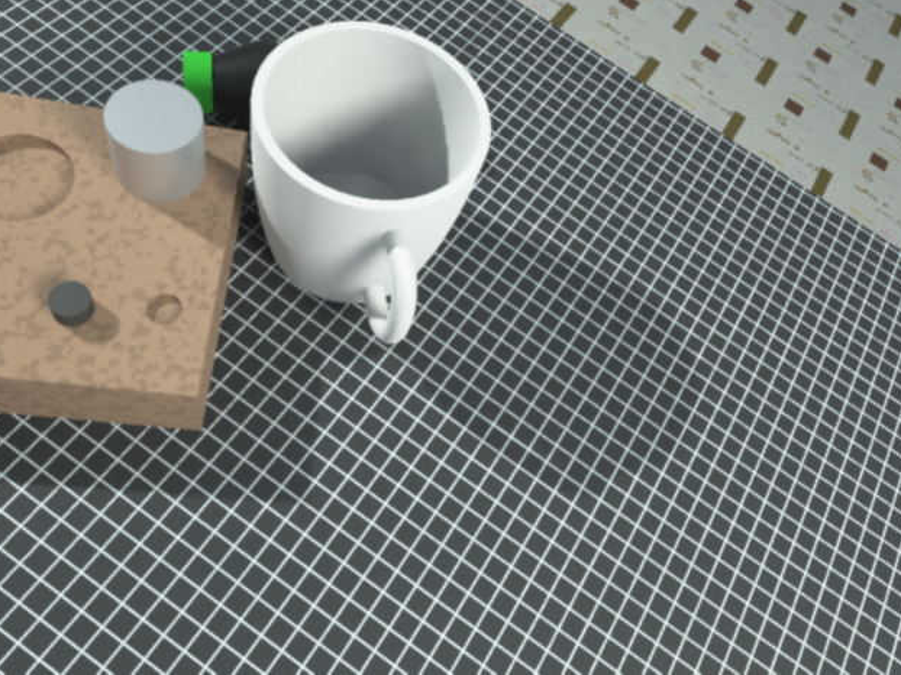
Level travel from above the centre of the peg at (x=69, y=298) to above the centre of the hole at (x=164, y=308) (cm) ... 3
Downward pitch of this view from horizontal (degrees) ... 62
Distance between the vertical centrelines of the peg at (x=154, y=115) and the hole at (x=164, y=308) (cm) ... 7
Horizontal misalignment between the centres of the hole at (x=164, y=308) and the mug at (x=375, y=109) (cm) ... 10
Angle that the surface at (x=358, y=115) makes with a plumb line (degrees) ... 6
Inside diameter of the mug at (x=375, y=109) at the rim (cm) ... 9
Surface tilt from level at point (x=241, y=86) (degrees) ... 49
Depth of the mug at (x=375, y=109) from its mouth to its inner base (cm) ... 9
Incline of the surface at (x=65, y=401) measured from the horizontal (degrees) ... 90
